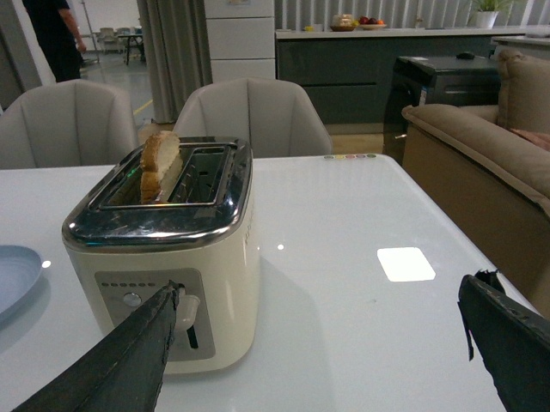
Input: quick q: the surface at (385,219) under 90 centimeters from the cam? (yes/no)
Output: yes
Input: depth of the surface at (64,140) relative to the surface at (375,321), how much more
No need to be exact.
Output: about 62 centimeters
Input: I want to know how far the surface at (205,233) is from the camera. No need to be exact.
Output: about 26 centimeters
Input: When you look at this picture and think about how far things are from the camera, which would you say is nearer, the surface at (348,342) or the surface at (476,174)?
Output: the surface at (348,342)
